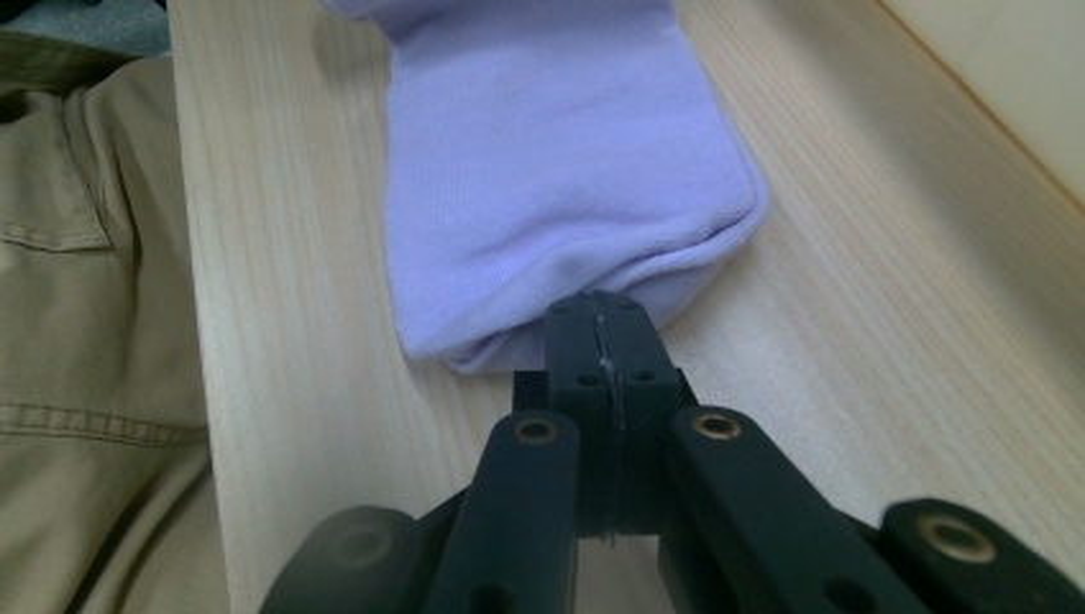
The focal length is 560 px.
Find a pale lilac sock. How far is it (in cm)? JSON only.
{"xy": [577, 185], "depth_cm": 12.0}
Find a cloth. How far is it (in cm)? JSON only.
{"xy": [111, 543], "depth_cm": 20.3}
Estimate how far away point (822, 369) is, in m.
0.11
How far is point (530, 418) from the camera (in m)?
0.06
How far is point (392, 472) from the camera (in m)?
0.12
